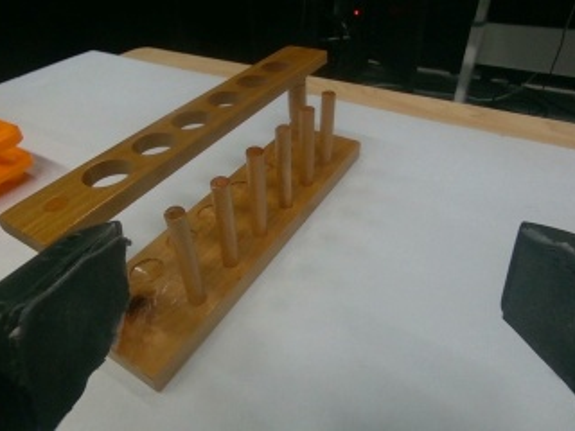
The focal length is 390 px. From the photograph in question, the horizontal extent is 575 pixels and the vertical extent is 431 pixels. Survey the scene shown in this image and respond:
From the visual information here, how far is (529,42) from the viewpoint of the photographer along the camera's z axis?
141.6cm

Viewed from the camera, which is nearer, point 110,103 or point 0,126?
point 0,126

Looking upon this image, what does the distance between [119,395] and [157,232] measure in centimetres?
11.7

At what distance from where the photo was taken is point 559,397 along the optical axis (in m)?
0.18

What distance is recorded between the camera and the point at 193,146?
0.649 ft

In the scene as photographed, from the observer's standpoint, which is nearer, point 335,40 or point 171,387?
point 171,387

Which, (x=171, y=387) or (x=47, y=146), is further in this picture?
(x=47, y=146)

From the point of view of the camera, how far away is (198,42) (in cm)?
159.2

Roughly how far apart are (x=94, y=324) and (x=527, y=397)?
0.19 metres

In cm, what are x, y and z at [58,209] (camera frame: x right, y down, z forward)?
(-9.5, -0.3, 15.8)

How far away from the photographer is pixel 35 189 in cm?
31.9

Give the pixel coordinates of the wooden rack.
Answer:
(245, 234)

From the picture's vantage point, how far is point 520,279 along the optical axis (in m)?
0.08

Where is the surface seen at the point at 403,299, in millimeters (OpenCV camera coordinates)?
(65, 47, 221)

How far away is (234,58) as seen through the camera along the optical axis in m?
1.59

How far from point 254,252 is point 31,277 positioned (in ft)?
0.57

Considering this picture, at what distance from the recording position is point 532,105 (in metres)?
1.76

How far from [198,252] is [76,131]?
0.26 metres
